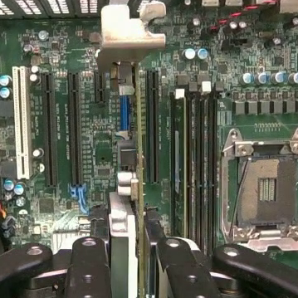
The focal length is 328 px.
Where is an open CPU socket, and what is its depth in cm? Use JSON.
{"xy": [266, 191], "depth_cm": 26.9}
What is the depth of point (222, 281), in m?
0.094
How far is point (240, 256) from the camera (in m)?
0.097
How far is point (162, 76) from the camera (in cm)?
26.0
